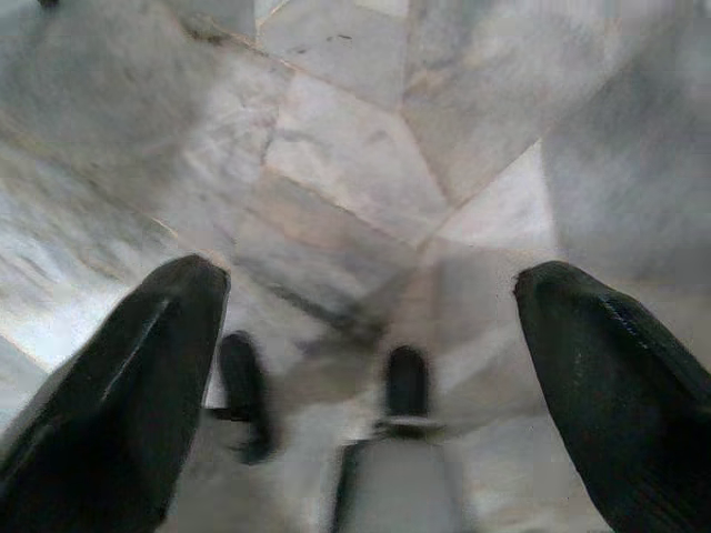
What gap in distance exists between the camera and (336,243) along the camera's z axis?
0.666 meters

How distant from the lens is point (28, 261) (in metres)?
0.745

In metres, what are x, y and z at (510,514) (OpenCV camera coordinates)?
(0.212, 0.343, 0.621)

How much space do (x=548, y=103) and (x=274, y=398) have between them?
574 millimetres

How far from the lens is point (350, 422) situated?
0.653 metres

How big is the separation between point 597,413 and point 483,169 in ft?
1.973

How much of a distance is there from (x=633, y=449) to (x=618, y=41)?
0.711 metres

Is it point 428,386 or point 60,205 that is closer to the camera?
point 428,386

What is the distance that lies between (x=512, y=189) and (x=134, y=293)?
2.035ft

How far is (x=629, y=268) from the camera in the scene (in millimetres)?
607

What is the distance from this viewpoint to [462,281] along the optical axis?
2.098 ft

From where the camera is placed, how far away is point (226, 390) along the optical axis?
663mm

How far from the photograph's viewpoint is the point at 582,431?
7.8 cm

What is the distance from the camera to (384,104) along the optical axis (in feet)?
2.157

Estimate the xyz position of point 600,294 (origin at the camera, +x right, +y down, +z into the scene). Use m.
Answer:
(0.041, 0.005, 0.076)

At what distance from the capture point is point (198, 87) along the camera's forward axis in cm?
70.4

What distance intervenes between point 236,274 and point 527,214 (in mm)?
433

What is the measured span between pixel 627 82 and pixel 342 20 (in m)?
0.409

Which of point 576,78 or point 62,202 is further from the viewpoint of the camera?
point 62,202

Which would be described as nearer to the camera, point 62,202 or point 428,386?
point 428,386

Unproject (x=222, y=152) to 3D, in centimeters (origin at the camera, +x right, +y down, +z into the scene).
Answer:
(-20.5, -17.3, 69.5)
